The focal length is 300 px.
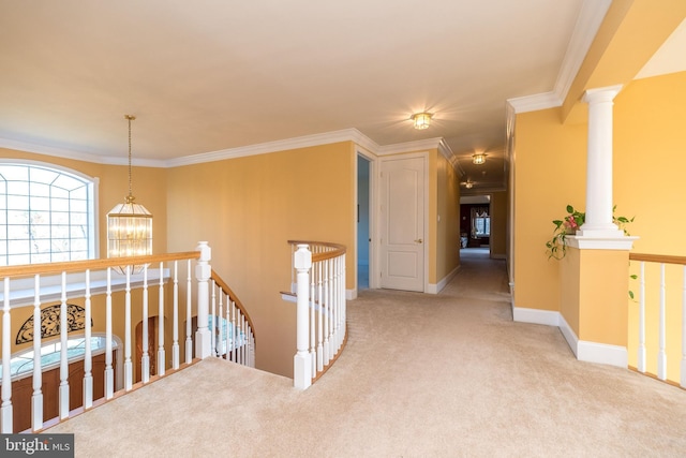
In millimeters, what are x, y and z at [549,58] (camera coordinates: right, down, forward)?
(1762, -1455, 2568)

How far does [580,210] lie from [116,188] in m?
7.78

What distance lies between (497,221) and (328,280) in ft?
31.2

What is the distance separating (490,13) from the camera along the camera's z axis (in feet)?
6.66

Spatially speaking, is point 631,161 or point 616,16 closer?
point 616,16

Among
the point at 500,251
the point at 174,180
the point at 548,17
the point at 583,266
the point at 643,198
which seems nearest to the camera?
the point at 548,17

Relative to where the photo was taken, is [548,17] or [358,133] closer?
[548,17]

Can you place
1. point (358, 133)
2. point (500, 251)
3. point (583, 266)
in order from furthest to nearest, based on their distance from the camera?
point (500, 251)
point (358, 133)
point (583, 266)

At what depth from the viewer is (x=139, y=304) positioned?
19.6 ft

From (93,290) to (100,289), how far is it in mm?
93

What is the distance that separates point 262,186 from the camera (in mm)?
5352

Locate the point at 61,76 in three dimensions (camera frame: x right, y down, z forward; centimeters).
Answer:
(-266, -144, 285)

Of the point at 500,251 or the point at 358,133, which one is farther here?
the point at 500,251

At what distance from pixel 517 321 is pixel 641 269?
1.45 meters

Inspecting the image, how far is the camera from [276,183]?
5203 millimetres

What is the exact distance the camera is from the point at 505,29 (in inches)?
86.1

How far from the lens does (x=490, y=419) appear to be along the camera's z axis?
1.75 metres

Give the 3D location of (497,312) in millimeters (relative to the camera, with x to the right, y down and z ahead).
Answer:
(1975, 1066, 3836)

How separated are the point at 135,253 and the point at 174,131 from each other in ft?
6.51

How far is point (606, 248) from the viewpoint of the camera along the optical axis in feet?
7.90

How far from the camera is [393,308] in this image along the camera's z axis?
4062 millimetres

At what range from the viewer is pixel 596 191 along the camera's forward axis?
8.25ft

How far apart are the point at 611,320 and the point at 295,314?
374cm
